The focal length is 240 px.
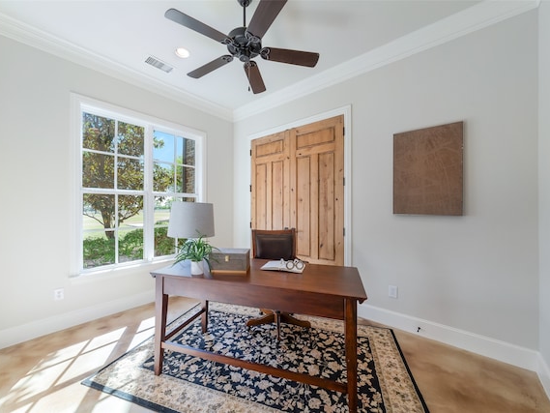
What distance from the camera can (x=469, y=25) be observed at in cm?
209

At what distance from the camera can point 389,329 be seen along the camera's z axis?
2405mm

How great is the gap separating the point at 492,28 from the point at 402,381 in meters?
2.84

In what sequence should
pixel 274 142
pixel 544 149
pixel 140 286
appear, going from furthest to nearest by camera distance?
pixel 274 142
pixel 140 286
pixel 544 149

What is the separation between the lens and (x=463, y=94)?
2.14 metres

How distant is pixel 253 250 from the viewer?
2.46 m

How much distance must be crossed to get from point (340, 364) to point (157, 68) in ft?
11.6

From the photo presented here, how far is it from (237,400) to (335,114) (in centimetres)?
289

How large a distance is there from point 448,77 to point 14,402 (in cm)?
405

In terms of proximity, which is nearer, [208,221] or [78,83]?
[208,221]

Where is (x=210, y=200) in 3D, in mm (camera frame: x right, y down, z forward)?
(-1046, -91, 3711)

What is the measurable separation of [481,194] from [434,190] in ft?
1.07

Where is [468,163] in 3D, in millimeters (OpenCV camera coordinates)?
(1655, -366, 2112)

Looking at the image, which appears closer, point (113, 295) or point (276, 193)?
point (113, 295)

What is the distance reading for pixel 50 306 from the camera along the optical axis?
7.20 ft

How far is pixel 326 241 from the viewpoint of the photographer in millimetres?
2954

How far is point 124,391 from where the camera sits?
58.9 inches

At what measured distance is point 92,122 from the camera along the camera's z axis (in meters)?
2.57

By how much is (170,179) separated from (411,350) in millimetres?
3351

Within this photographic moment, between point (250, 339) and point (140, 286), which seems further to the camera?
point (140, 286)

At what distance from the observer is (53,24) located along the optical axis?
2037 millimetres

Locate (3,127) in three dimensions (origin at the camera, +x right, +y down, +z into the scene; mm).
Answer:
(-2375, -691, 1947)

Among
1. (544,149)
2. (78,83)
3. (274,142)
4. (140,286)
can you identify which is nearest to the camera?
(544,149)
